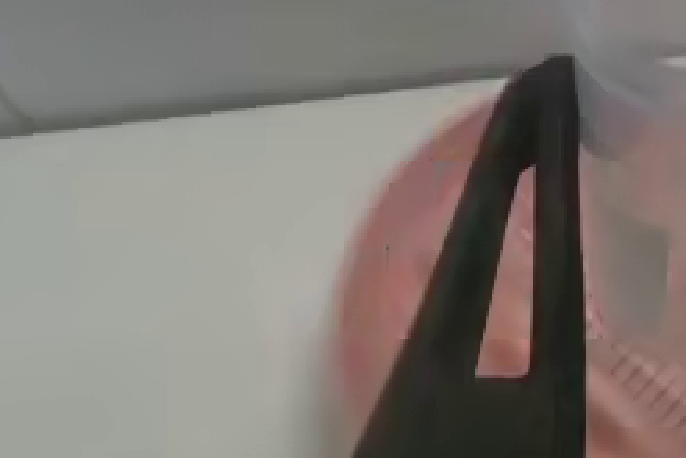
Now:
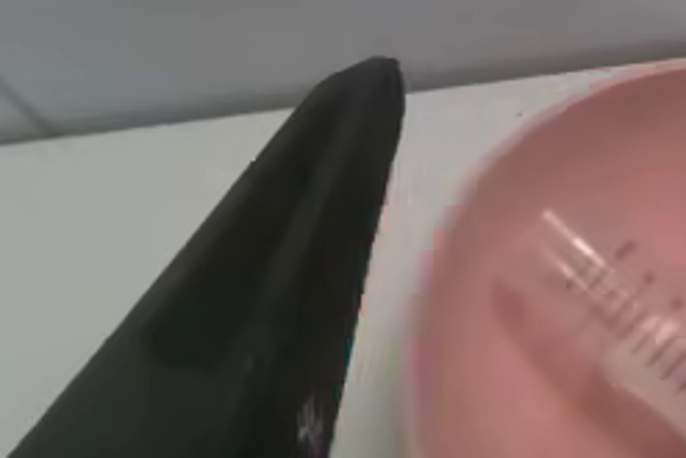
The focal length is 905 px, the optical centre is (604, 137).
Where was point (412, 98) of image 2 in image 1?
[349, 101]
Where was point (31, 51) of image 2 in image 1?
[7, 55]
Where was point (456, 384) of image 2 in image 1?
[370, 351]
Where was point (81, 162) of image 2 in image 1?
[52, 155]
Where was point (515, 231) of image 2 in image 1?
[428, 220]
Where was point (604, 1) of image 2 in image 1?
[526, 16]
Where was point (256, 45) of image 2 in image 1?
[211, 52]
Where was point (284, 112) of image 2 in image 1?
[238, 112]
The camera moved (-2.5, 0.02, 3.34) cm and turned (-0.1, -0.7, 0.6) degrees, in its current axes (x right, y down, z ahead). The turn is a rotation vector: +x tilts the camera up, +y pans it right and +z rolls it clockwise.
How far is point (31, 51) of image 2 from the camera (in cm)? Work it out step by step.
In image 1: (7, 55)
Lens distortion: too large to triangulate
Depth ≈ 28.3 cm
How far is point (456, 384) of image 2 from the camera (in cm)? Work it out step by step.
In image 1: (370, 351)
Lens distortion: small
With the camera's turn undone = (370, 351) rotated by (0.1, 0.7, -0.6) degrees = (384, 351)
Disparity in x = 384 - 456 = -72 px
Pixels from centre = 384 - 604 = -220 px
Depth = (focal length · move right - pixels from centre · move ahead) / disparity = (905 · (-2.5) - (-220) · 3.34) / (-72) = (-2262.5 - (-734.8)) / (-72) = -1527.7 / (-72) = 21.2 cm
